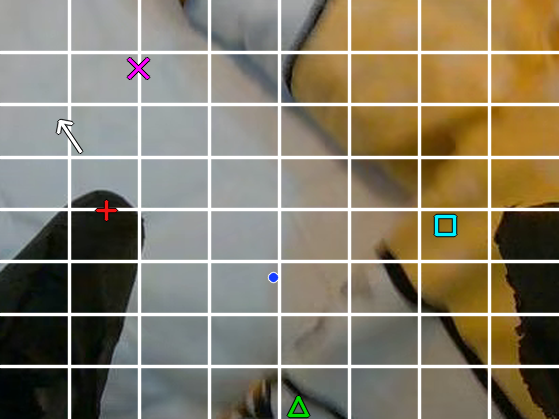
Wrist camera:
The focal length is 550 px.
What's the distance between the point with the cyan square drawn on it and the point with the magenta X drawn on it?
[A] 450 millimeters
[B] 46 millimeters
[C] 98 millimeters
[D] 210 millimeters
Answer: D
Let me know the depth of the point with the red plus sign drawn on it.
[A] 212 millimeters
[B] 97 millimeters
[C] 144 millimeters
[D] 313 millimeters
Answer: B
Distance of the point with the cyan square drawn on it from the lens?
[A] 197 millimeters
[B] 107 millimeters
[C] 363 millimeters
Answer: A
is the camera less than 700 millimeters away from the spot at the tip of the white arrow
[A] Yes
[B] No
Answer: A
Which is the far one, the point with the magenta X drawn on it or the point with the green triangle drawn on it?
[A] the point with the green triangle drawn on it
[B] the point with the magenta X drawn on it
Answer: B
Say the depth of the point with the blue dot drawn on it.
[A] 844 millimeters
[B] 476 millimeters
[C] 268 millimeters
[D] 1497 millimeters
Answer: C
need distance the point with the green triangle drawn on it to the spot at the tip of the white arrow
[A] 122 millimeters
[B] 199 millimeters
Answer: B
